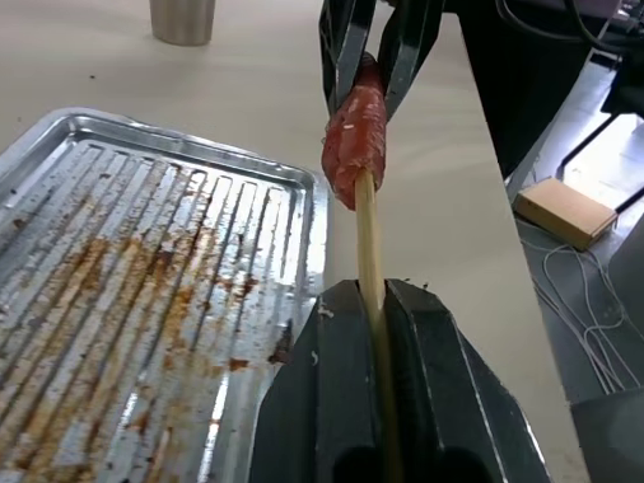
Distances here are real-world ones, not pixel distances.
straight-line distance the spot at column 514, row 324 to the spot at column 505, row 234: 76 millimeters.
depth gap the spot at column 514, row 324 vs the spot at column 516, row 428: 161 millimeters.
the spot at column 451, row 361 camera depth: 67 millimeters.
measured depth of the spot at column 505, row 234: 282 millimeters.
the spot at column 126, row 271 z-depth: 191 millimeters.
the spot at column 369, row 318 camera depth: 86 millimeters.
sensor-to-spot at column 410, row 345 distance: 70 millimeters.
